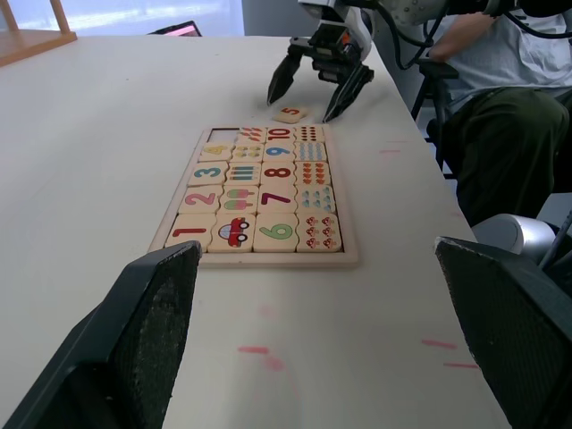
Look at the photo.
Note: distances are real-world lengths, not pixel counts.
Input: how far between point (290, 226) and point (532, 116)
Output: 850 mm
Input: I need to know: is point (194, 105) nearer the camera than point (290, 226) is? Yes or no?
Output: no
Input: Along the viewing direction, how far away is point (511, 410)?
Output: 71 mm
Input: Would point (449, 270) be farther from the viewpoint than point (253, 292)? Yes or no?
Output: no
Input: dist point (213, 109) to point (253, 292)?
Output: 280 mm
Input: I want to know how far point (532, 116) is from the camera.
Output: 809 mm
